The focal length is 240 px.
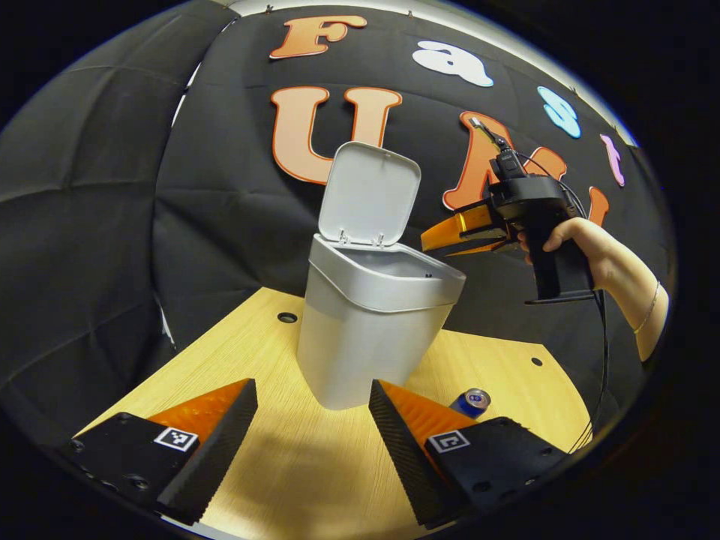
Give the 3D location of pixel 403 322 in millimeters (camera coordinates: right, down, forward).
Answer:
(62, 82, 322)

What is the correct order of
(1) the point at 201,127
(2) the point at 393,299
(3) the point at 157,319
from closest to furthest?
(2) the point at 393,299 < (1) the point at 201,127 < (3) the point at 157,319

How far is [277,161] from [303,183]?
3.95 inches

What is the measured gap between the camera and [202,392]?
0.964 feet

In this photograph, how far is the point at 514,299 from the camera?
2.158 feet

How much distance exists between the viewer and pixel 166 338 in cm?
65.9

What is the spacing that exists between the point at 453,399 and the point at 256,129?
923 millimetres

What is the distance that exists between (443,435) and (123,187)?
2.445 ft

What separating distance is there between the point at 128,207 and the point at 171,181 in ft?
0.508

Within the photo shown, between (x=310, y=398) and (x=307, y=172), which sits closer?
(x=310, y=398)

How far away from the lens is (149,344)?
1.809 feet

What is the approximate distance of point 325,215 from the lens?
16.18 inches

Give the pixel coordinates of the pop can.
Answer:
(471, 402)

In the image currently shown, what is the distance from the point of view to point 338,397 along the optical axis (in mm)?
346

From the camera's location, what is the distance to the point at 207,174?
52.0 cm

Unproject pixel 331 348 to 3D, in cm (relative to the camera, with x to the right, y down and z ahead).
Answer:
(-4.0, 13.3, 33.9)

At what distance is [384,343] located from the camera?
32.3 cm

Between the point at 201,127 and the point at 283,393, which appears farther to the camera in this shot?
the point at 201,127

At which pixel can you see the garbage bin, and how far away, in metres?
[370,341], 0.309 metres
